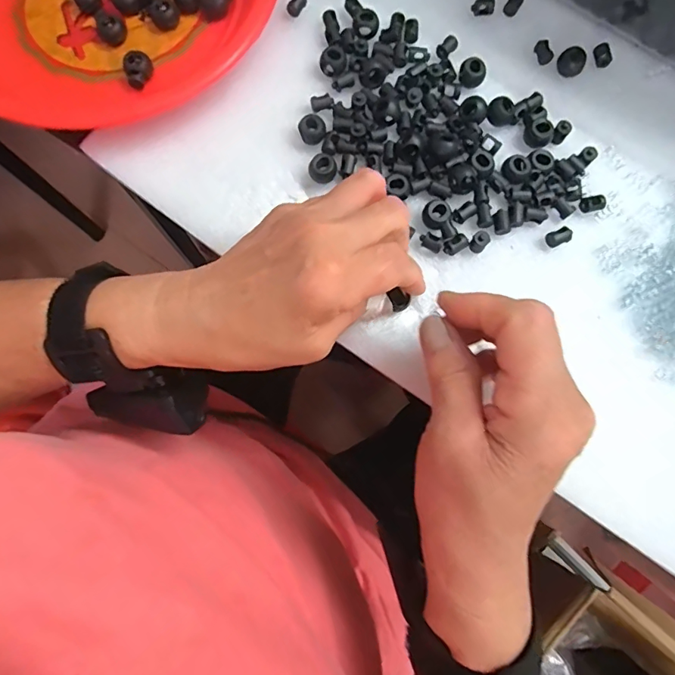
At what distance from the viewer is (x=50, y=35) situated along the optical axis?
308 millimetres

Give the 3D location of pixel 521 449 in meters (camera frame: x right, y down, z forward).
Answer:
(0.069, 0.042, 0.171)

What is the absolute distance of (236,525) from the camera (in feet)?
0.897

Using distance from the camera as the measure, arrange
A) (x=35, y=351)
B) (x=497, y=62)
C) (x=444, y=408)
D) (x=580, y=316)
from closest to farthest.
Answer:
(x=444, y=408) < (x=35, y=351) < (x=580, y=316) < (x=497, y=62)

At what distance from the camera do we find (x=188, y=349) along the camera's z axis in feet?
0.726

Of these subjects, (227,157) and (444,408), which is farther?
(227,157)

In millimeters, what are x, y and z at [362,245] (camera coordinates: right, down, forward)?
(12, -45, 226)

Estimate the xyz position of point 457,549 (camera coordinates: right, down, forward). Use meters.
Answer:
(0.052, 0.091, 0.197)

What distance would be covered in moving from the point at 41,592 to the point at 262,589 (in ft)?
0.346

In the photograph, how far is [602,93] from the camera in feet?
1.013

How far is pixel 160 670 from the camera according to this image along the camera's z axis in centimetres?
18.3

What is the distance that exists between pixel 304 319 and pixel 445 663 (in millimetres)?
175

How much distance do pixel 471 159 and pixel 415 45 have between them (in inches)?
3.63

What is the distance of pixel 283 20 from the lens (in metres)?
0.316

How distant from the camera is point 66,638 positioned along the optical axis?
0.566 feet

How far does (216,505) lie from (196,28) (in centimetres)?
31.7

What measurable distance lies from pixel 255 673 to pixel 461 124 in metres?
0.319

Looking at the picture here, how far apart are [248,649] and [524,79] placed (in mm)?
373

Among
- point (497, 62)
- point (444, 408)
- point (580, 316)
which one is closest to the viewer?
point (444, 408)

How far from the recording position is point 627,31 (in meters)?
0.310

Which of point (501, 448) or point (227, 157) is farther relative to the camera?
point (227, 157)

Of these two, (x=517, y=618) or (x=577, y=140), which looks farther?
(x=577, y=140)

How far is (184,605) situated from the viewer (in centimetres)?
20.7
